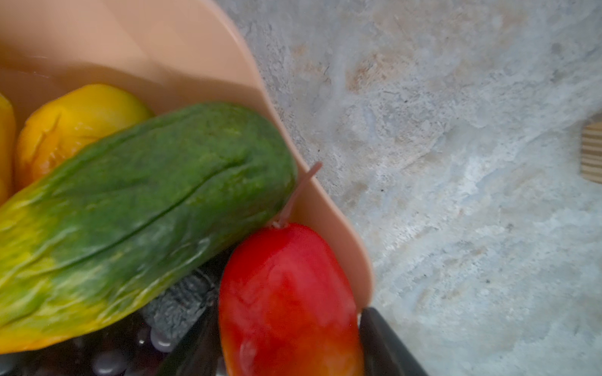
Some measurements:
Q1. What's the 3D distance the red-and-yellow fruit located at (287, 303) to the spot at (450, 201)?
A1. 130mm

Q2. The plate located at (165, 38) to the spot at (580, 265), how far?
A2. 262mm

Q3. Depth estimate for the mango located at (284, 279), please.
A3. 77mm

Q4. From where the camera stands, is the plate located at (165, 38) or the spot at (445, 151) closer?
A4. the plate located at (165, 38)

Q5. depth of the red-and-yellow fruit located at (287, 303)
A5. 75mm

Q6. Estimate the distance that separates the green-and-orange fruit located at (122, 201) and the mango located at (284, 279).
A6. 49mm

